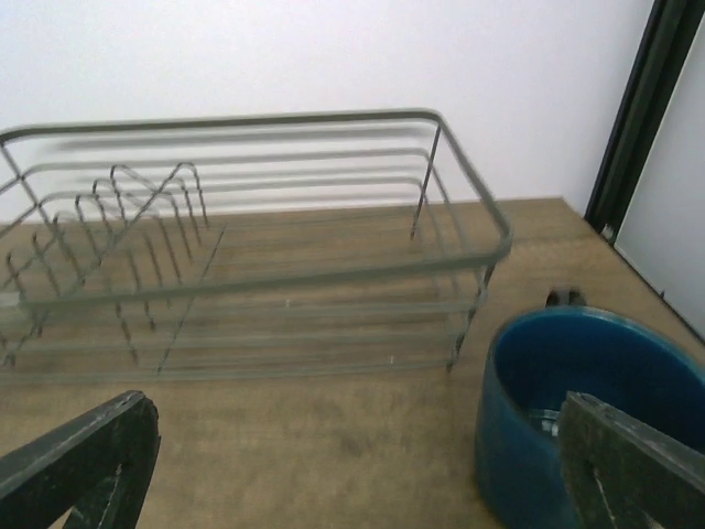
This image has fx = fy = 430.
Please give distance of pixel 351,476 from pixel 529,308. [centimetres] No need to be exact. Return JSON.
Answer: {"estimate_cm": 19}
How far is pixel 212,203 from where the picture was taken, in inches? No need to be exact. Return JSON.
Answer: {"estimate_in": 19}
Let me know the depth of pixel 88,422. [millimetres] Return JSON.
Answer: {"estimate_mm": 77}
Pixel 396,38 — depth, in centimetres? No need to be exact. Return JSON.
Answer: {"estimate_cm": 40}
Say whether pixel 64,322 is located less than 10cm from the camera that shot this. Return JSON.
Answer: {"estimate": false}
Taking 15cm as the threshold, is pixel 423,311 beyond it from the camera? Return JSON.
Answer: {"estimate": true}
